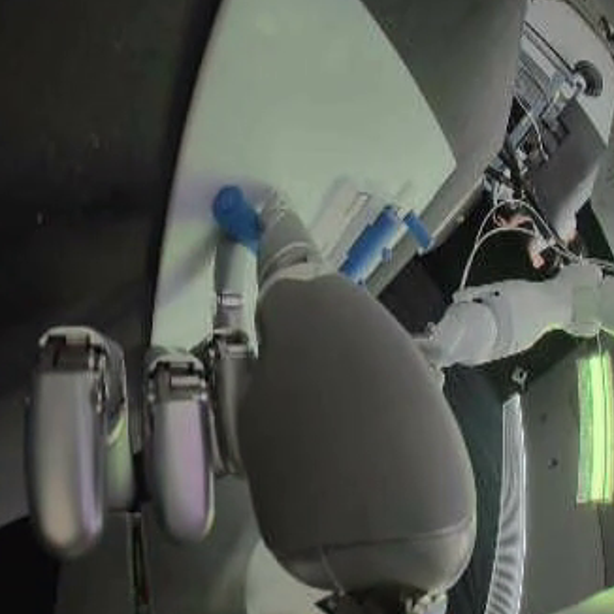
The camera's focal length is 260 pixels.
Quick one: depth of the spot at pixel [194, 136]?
7.4 cm

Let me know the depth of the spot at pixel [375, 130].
14.2 cm

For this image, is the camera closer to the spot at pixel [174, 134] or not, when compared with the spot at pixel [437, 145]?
yes

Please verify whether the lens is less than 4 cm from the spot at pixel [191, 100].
no

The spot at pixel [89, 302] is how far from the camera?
8.8 cm

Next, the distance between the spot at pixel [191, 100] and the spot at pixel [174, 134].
1.1 cm

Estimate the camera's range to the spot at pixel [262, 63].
7.1 cm

